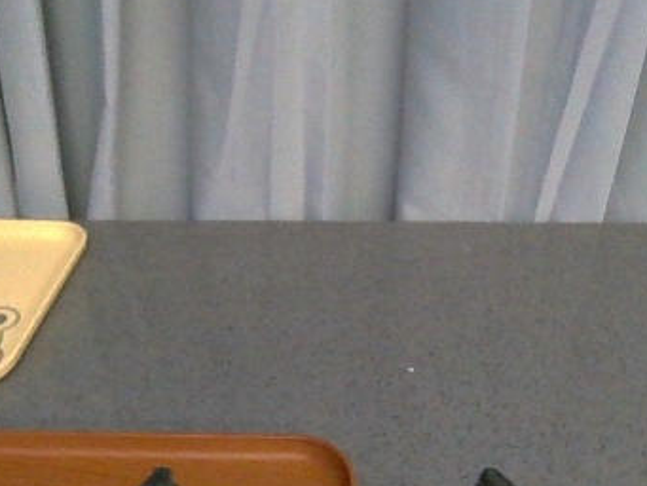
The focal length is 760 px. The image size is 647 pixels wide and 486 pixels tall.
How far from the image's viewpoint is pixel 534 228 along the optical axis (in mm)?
686

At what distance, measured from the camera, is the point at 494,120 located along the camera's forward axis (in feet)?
2.057

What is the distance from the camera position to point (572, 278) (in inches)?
24.22

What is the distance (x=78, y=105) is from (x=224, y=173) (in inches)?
5.42

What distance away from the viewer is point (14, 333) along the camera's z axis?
1.719 feet

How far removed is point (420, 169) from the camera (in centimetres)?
66.5

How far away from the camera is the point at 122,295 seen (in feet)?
1.890

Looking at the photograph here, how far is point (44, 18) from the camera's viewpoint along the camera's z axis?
23.92 inches

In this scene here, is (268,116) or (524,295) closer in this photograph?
(524,295)

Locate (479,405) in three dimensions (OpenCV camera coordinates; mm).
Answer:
(97, 102, 476)

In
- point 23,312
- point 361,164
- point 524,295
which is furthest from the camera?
point 361,164

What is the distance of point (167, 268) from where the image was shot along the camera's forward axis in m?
0.614

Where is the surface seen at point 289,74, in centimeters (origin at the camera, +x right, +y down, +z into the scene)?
(-2.8, -13.3, 61.8)

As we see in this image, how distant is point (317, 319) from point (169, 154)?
0.224m

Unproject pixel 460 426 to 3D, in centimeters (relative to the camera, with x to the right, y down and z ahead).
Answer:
(8.2, 11.1, 45.7)

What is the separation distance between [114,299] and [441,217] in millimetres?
297

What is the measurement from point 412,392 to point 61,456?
8.69 inches

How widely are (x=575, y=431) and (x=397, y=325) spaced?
0.146 m

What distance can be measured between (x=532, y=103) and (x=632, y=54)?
0.255ft

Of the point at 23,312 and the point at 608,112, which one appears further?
the point at 608,112

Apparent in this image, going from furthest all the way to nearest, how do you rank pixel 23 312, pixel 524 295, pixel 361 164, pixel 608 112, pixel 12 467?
pixel 361 164, pixel 608 112, pixel 524 295, pixel 23 312, pixel 12 467

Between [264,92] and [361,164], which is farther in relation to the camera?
[361,164]

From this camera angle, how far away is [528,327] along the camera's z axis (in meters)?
0.553
